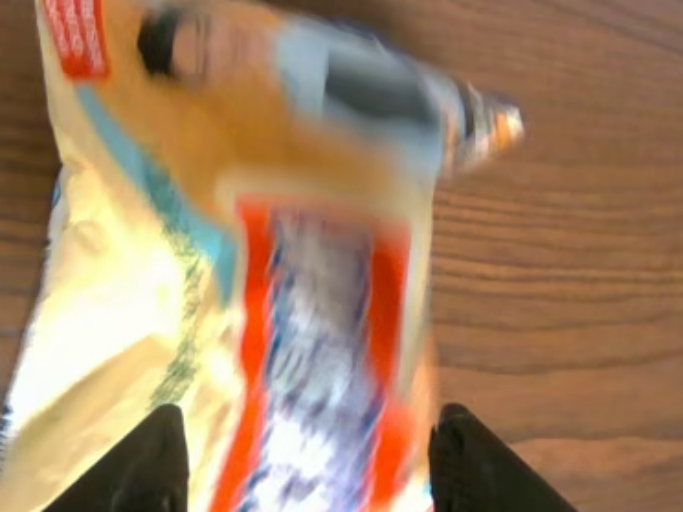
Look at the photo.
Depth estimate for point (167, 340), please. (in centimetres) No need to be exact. 15 centimetres
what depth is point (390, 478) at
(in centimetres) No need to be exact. 16 centimetres
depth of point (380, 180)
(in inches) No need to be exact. 6 inches
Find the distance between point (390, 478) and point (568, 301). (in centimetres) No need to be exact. 13 centimetres
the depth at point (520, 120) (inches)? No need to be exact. 9 inches
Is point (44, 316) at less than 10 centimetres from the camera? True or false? false
